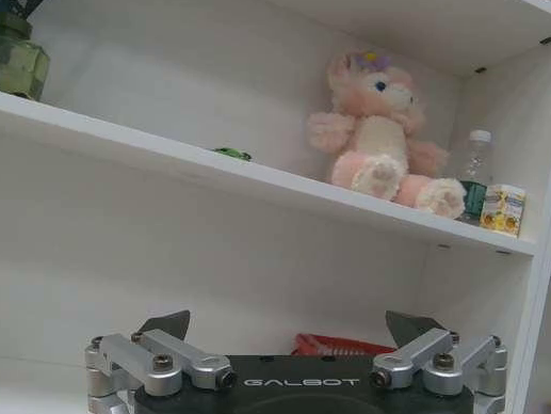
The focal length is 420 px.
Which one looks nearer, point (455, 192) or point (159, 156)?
point (159, 156)

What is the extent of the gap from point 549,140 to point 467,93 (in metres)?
0.241

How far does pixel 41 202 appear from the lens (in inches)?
24.99

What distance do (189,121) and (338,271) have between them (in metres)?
0.378

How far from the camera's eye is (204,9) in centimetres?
71.2

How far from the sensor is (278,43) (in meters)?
0.750

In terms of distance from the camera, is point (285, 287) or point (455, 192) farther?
point (285, 287)

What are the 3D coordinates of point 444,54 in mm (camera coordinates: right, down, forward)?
(312, -280, 790)

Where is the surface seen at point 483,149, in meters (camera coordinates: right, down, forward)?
(0.351, -0.096, 0.720)

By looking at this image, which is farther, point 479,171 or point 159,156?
point 479,171

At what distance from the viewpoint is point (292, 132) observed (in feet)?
2.485

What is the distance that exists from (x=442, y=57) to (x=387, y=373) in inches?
31.20

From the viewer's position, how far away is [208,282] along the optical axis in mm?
709

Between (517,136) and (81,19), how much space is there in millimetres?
720

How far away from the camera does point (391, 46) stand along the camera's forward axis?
79.9cm

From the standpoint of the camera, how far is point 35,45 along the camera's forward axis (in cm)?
52.5

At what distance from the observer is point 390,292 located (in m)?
0.812
